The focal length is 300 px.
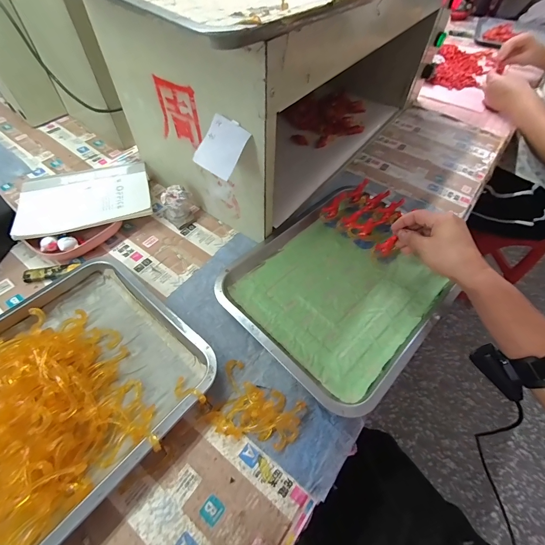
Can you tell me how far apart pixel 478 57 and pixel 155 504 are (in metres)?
1.269

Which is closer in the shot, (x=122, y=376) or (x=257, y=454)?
(x=257, y=454)

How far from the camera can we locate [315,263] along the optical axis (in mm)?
468

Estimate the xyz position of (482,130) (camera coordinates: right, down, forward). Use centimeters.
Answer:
(48.6, -32.9, 69.0)

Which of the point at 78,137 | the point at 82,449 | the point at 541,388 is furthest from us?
the point at 78,137

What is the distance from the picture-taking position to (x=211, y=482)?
0.999 feet

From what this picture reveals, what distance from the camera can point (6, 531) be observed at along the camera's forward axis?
0.267 m

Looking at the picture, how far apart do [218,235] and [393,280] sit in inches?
11.37

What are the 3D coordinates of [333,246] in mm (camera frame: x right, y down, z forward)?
(100, -43, 492)

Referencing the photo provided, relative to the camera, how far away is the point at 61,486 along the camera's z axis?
283mm

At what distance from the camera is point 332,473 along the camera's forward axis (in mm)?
313

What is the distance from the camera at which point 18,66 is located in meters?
0.577

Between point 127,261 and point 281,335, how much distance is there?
0.262m

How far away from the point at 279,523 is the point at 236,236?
0.371 meters

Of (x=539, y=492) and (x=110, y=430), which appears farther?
(x=539, y=492)

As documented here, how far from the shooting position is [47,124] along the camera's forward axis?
0.653 m

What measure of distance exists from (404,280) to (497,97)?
23.44 inches

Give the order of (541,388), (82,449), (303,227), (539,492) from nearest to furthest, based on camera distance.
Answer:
(82,449)
(541,388)
(303,227)
(539,492)

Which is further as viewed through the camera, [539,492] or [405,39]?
[539,492]

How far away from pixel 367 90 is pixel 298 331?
0.659m

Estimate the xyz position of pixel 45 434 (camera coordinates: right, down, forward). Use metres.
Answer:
(-0.219, 0.156, 0.287)

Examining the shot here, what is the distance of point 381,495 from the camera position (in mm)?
422

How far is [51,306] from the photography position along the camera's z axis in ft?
1.290
